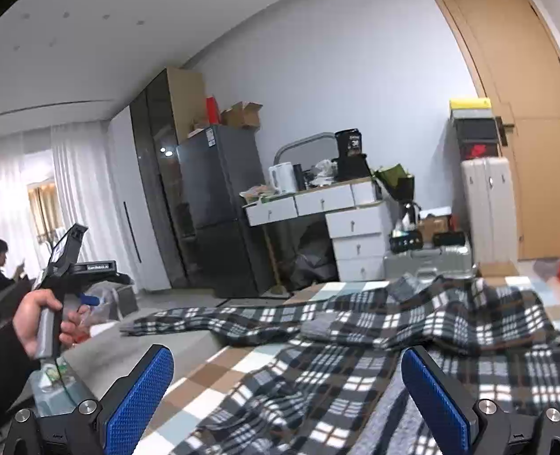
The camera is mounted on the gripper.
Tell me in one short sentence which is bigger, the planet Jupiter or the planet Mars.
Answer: Jupiter is much bigger than Mars.
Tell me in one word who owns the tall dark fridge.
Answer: Unknown
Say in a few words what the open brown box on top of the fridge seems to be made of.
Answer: Cardboard
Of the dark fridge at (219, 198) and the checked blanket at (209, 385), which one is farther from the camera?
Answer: dark fridge
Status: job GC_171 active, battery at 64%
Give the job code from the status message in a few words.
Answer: GC_171
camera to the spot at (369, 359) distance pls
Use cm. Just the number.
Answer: 37
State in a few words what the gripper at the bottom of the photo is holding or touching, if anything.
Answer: Nothing that can be seen
